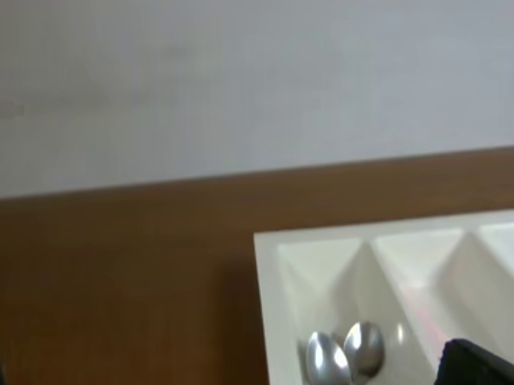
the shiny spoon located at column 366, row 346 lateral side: right
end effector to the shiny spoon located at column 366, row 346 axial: 16 centimetres
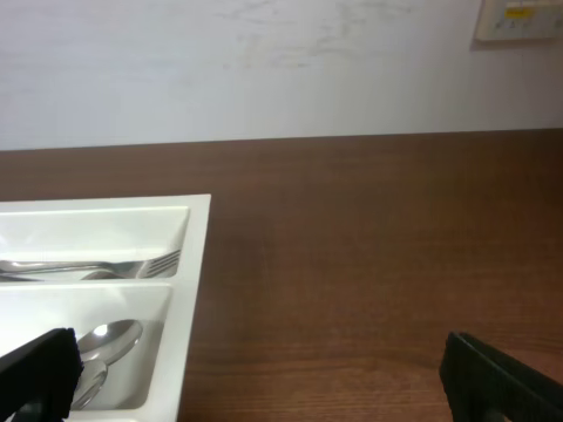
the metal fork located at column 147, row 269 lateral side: left
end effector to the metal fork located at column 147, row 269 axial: 23 centimetres
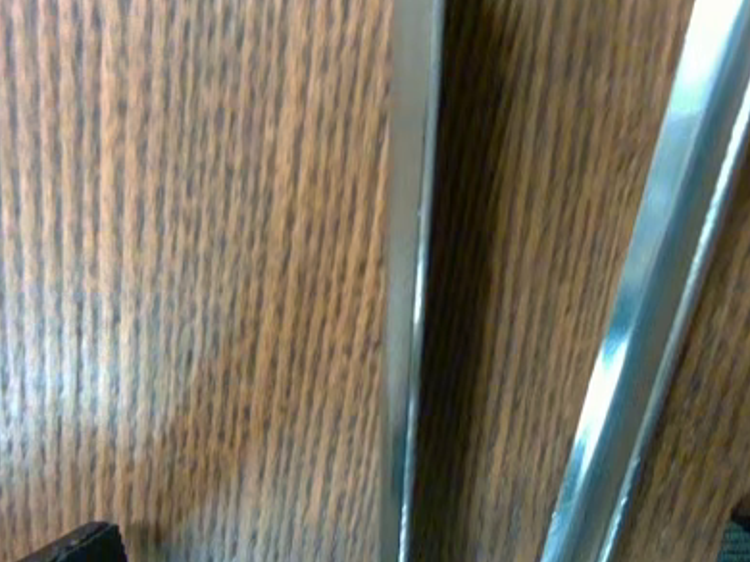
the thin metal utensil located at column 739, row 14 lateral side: right
